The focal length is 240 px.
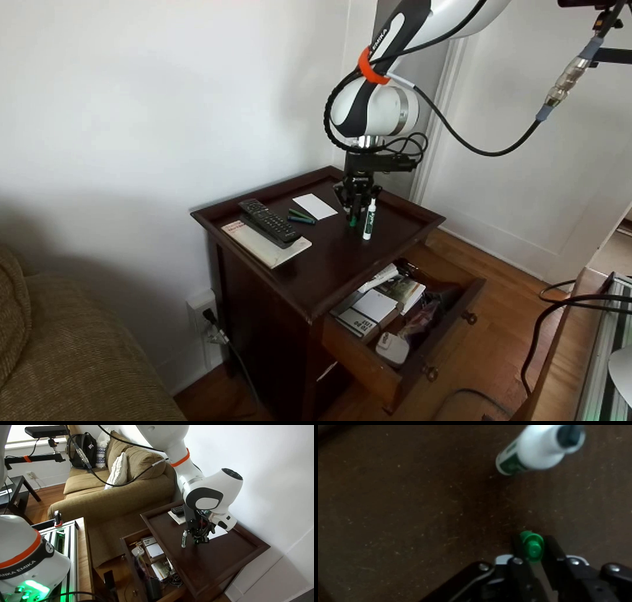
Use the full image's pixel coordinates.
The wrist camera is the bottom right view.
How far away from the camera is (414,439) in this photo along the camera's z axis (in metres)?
0.172

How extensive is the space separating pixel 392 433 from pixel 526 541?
0.119 meters

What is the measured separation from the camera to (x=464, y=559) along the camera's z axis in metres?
0.185

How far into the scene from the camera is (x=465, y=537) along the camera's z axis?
182mm

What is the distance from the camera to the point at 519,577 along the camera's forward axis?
4.13 inches

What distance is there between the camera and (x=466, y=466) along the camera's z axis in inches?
6.88

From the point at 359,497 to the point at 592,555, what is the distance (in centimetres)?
18.2

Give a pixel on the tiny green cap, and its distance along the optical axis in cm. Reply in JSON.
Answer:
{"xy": [533, 548], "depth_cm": 15.3}

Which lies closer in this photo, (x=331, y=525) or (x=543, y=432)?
(x=543, y=432)

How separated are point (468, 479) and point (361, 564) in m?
0.103

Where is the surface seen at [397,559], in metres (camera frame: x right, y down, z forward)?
(-0.059, 0.035, 0.185)

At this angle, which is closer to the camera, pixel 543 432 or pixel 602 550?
pixel 543 432

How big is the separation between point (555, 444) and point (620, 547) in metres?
0.158

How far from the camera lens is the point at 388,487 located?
0.177 metres

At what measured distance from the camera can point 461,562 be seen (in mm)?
185

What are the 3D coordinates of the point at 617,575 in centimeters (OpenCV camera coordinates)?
(6.8, 3.0, 10.9)

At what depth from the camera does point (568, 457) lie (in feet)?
0.569
